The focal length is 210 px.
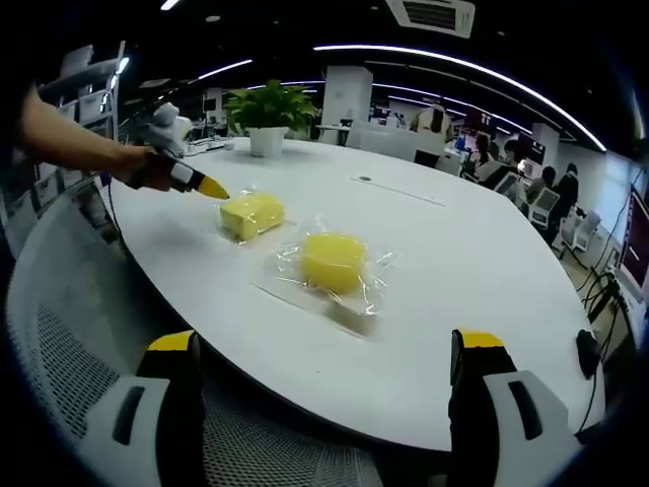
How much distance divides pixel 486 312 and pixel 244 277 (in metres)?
0.33

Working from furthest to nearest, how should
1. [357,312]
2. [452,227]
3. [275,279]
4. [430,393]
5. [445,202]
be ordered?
[445,202]
[452,227]
[275,279]
[357,312]
[430,393]

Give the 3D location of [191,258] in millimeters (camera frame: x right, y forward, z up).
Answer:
(-197, 267, -26)

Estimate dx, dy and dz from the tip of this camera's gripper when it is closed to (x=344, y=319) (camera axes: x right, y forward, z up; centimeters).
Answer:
(0.8, 8.7, -2.7)

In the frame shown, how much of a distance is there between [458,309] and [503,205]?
77.4 centimetres

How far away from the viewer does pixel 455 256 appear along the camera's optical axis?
0.33m

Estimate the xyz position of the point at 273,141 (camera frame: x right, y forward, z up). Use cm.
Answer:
(-20.7, 75.8, 38.9)

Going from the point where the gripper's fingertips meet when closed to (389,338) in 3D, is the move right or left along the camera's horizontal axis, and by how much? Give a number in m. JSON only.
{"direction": "right", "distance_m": 0.054}

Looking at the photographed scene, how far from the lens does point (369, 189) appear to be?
0.56m

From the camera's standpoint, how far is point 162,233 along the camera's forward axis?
309 mm

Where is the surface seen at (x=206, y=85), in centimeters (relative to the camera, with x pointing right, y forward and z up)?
(-351.4, 429.4, 455.2)

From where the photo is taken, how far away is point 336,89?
440.6 centimetres

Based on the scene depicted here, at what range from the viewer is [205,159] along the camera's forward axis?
2.555 feet

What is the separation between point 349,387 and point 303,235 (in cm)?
23.8

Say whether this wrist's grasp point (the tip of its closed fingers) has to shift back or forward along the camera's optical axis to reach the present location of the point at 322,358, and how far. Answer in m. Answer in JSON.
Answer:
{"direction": "forward", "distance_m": 0.047}

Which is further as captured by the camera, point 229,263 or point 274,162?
point 274,162

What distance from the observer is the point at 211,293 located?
222 mm

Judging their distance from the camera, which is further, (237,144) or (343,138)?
(343,138)

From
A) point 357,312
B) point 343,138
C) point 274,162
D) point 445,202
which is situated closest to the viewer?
point 357,312

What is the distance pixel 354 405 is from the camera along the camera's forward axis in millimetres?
137

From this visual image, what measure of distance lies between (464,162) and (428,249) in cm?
283.0

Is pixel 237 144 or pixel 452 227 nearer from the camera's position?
pixel 452 227

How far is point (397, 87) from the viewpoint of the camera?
4.52 m

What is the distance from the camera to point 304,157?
81.9 cm

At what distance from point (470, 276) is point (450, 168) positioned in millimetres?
2844

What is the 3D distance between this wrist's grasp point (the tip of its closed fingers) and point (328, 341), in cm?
7.6

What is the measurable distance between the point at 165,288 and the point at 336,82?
5782 mm
